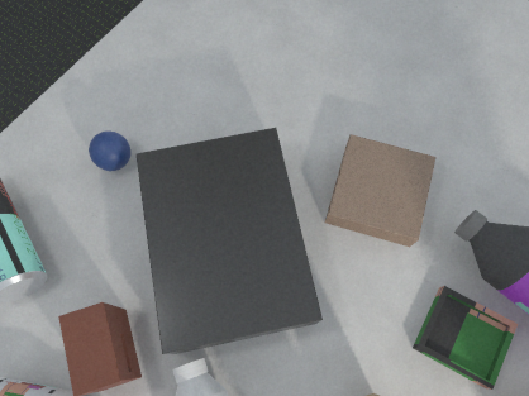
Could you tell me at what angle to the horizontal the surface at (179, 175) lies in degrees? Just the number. 0
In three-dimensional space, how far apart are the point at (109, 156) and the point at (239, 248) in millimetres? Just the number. 174
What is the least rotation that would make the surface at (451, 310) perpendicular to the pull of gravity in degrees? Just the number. 0
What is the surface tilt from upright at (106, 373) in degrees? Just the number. 90
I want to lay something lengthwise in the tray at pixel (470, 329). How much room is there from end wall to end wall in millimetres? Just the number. 65
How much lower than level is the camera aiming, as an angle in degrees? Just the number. 69
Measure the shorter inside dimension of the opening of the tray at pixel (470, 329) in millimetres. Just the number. 57
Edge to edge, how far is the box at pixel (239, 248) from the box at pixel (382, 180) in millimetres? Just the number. 34
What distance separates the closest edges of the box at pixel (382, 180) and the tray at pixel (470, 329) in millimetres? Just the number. 50
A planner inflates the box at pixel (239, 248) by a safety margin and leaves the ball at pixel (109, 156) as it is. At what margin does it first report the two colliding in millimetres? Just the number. 23
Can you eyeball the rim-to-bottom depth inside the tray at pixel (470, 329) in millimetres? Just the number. 8
